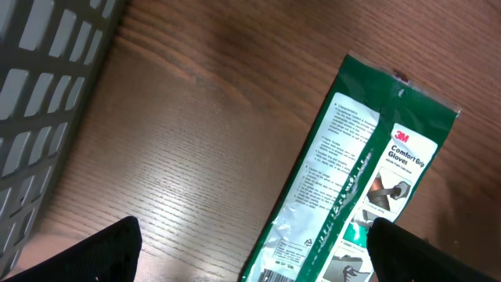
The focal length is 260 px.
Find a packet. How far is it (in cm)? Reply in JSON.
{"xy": [380, 130], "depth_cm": 25.4}
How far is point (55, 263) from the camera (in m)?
0.061
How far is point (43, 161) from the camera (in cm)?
18.1
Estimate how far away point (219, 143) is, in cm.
25.4
